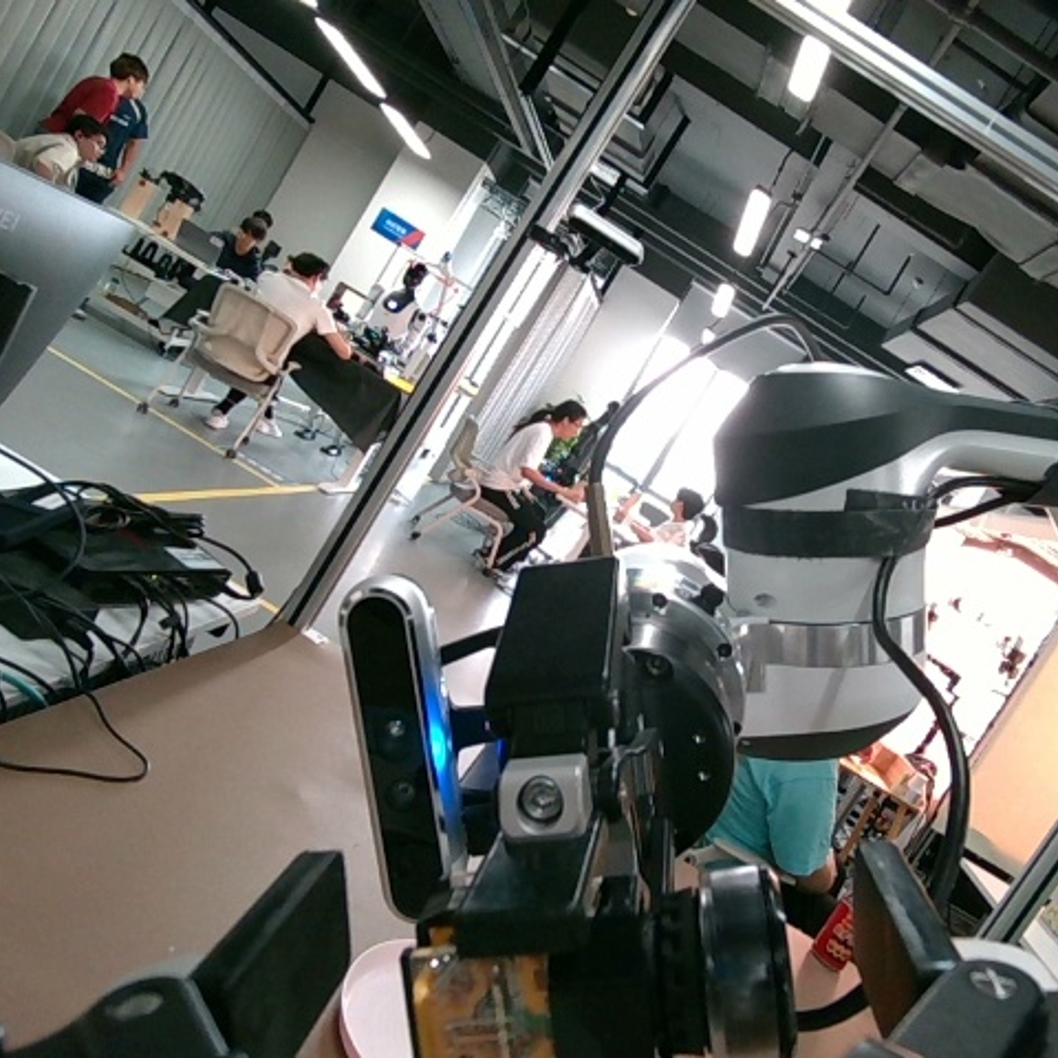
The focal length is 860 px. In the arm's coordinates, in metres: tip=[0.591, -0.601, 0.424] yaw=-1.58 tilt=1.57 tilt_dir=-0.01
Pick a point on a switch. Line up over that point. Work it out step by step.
Switch: pixel (488, 1006)
Spot straight below the gripper: (590, 884)
Offset right in the image ≈ -0.005 m
Offset up in the image ≈ -0.008 m
Image right, in the arm's axes = (cos(yaw), sin(yaw)) = (cos(-1.58), sin(-1.58)) = (-0.009, -1.000)
Image up, in the arm's axes = (-sin(yaw), cos(yaw)) = (1.000, -0.009)
Move = offset right * image right + offset up * image up = -0.005 * (-0.009, -1.000) + (-0.008) * (1.000, -0.009) = (-0.008, 0.005) m
Goal = tip + move = (0.591, -0.601) + (-0.008, 0.005) = (0.583, -0.596) m
Distance to move = sqrt((-0.008)^2 + 0.005^2) = 0.009 m
Lined up already (within 0.02 m)? 0.009 < 0.02, so yes
